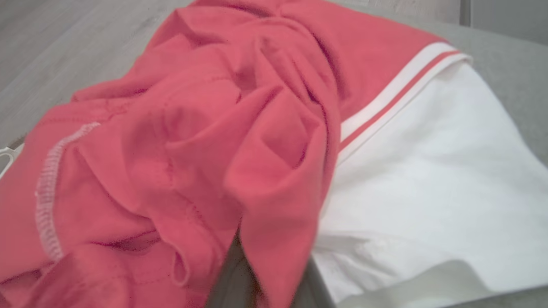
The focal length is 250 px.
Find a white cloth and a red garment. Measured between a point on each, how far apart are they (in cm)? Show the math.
White cloth: at (456, 226), depth: about 9.8 cm
Red garment: at (123, 248), depth: about 11.6 cm
Gap across the image: about 14.4 cm
Depth gap = 11.6 - 9.8 = 1.8 cm
Straight-line distance = sqrt(gap across the image^2 + depth gap^2) = sqrt(14.4^2 + 1.8^2) = 14.5 cm
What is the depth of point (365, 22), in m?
0.16
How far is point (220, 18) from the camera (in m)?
0.18
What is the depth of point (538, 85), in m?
0.14
